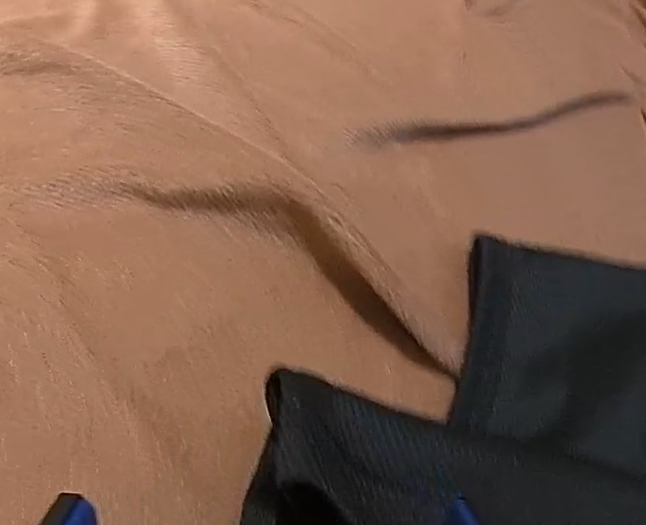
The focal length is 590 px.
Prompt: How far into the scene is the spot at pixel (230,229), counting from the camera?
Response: 179 millimeters

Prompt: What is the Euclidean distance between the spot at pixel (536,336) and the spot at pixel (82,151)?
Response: 164 millimeters

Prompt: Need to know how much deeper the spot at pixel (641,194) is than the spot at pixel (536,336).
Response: 93 millimeters

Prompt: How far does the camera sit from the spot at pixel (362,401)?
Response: 136 millimeters

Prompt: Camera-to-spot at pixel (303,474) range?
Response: 123 millimeters

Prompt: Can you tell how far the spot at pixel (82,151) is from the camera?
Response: 179 millimeters

